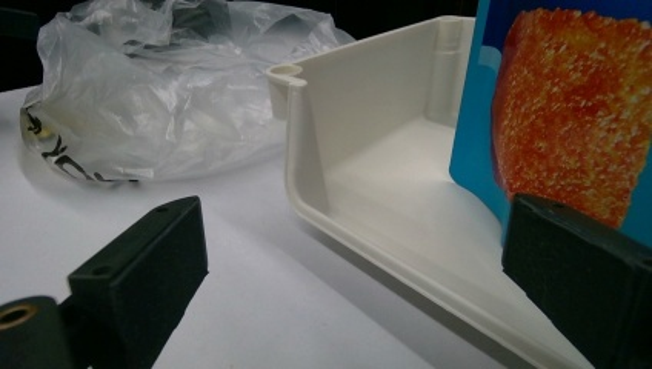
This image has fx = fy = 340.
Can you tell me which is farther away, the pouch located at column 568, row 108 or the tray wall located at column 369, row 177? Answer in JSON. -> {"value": "tray wall"}
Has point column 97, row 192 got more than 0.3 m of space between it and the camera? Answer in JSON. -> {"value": false}
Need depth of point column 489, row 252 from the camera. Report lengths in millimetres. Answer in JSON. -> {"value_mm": 172}
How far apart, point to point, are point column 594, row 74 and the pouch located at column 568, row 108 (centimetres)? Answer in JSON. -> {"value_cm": 1.5}
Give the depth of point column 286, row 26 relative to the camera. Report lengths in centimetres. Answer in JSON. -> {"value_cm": 32.6}
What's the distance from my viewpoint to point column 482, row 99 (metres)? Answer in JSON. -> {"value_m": 0.181}
